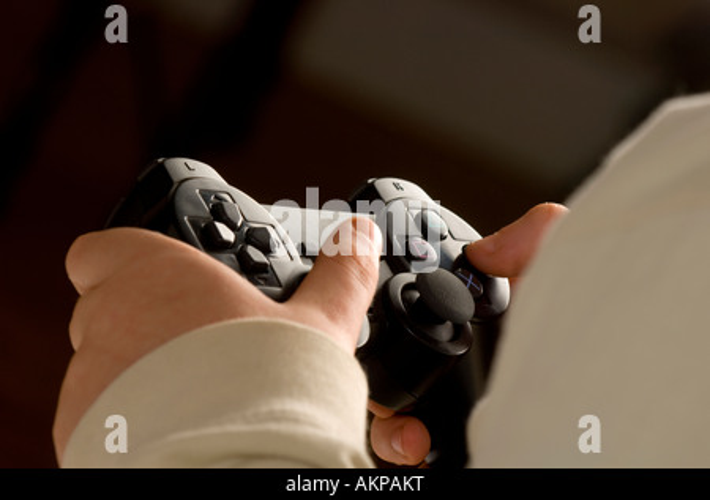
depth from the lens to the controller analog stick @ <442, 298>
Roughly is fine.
Somewhere near 18 inches.
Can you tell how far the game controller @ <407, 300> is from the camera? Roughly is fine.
Around 18 inches.
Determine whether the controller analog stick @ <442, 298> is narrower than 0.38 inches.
no
